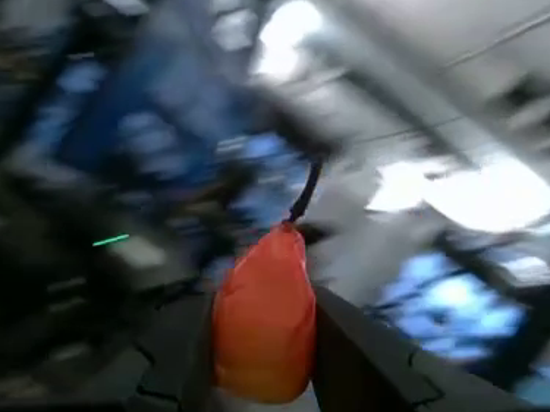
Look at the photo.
The spot at (539,308) and the spot at (536,198): which one is nearer to the camera? Should be the spot at (539,308).
what is distance of the spot at (229,72) to the camera
In metres, please. A rough figure will do. 1.1 metres, roughly.
Which would the camera see as farther away: the spot at (132,85) or the spot at (429,233)? The farther one is the spot at (429,233).
Need the camera-distance difference: the spot at (326,211) minus the spot at (434,15). In metres, please. A rough figure will do. By about 0.7 metres.
